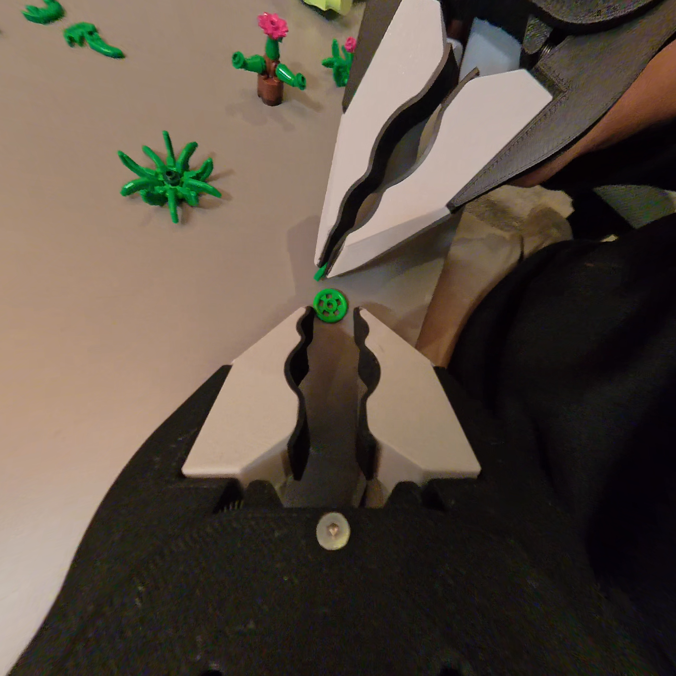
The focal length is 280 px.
Depth to the pink flower @ (271, 60), please.
16.1 cm

What's the camera depth reading for the bare forearm @ (637, 106)?
11.5 cm

Say which is more distant from the camera: the beige tabletop @ (110, 292) or pixel (599, 63).
the beige tabletop @ (110, 292)

